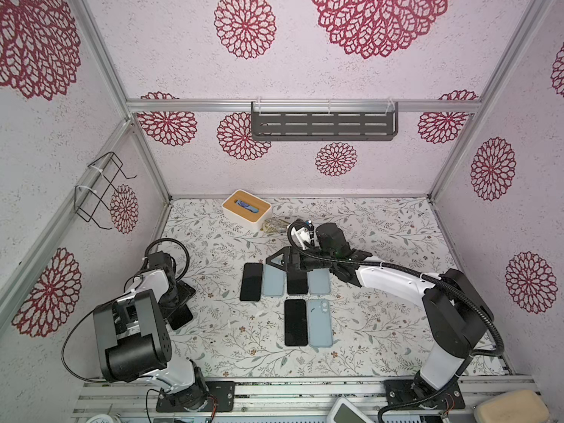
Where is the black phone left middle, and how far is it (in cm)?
(252, 284), 96.3 cm
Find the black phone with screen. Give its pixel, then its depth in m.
(296, 331), 0.863 m
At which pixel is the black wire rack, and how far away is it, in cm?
(87, 200), 73.9 cm
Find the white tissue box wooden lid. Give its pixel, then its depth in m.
(242, 208), 1.121 m
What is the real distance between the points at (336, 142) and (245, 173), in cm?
39.1
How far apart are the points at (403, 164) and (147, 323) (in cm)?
107.8
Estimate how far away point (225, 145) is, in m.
1.078
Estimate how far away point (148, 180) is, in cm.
115.3
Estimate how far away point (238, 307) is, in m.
0.924
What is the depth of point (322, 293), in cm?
94.8
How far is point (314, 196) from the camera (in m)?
1.268
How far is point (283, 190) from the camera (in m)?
1.262
